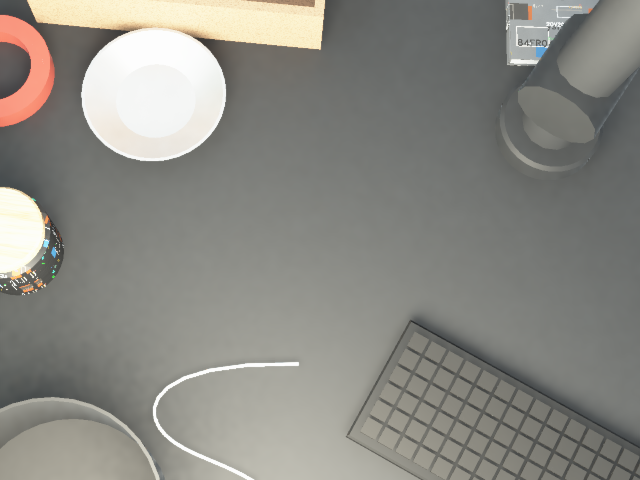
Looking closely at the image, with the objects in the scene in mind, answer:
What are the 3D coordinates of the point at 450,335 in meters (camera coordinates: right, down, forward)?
(0.129, 0.095, 1.125)

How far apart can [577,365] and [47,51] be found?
0.622 meters

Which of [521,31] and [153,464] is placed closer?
[153,464]

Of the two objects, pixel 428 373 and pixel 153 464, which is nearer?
pixel 153 464

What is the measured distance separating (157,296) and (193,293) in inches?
1.40

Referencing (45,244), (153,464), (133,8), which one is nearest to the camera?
(153,464)

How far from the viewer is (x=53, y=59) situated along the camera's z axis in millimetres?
1186

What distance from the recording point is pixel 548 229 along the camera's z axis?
115.8 cm

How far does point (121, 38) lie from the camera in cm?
117.0

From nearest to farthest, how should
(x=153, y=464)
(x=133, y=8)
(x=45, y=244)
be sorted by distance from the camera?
1. (x=153, y=464)
2. (x=45, y=244)
3. (x=133, y=8)

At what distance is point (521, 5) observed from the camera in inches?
47.51

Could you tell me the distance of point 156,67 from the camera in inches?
46.62

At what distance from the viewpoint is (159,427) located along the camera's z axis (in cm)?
108.6

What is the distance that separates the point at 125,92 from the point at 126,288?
0.680ft

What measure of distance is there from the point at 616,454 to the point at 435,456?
173mm

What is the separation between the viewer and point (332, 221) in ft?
3.777

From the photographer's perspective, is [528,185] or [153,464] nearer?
[153,464]

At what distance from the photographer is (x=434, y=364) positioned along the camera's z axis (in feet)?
3.606

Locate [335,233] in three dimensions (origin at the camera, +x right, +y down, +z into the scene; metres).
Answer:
(0.016, -0.007, 1.148)

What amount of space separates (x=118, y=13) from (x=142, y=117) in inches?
4.26

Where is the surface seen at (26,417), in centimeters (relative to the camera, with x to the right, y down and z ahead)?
(-26.7, 16.1, 103.2)

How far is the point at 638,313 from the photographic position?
1.138m

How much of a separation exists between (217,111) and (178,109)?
0.149 ft
